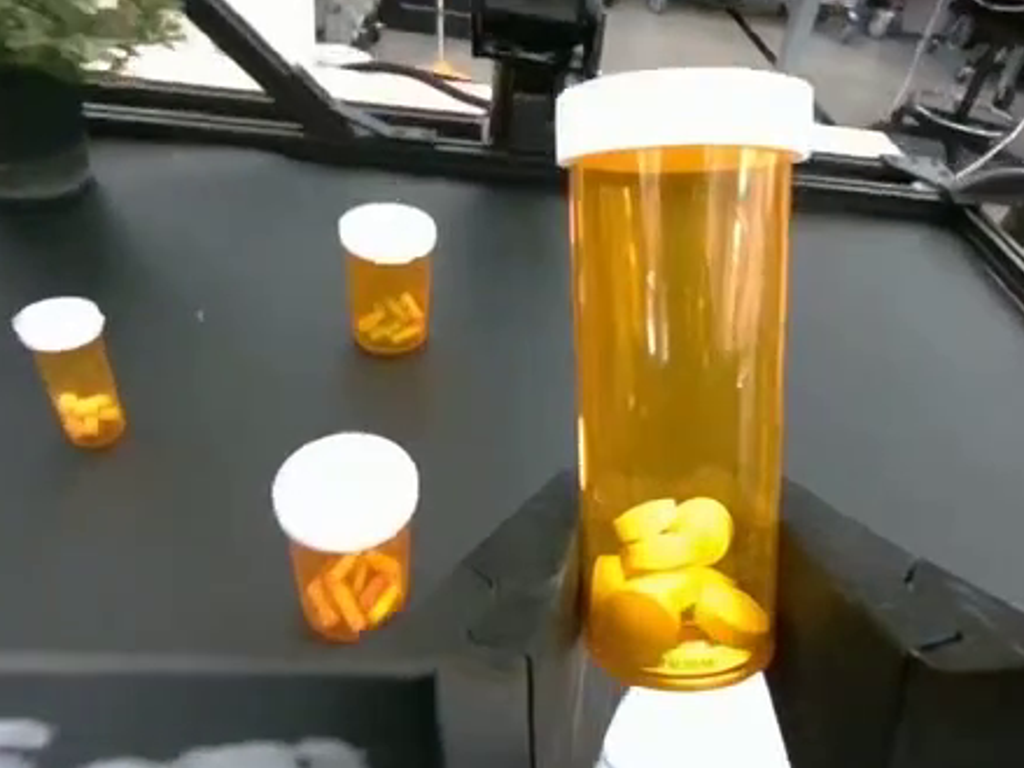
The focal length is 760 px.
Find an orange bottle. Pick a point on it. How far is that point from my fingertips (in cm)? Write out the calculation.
Where the fingertips would meet: at (660, 492), depth ≈ 10.9 cm
Orange bottle: at (682, 384), depth ≈ 7.9 cm
Forward = object depth - fingertip depth = 7.9 - 10.9 = -3.0 cm
Right of the fingertips ≈ -0.1 cm
Down from the fingertips ≈ -1.6 cm
Distance = sqrt(forward^2 + right^2 + down^2) = sqrt((-3.0)^2 + (-0.1)^2 + (-1.6)^2) = 3.4 cm
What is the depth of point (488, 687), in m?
0.04
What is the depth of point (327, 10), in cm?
246.7
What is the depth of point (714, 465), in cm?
8.0
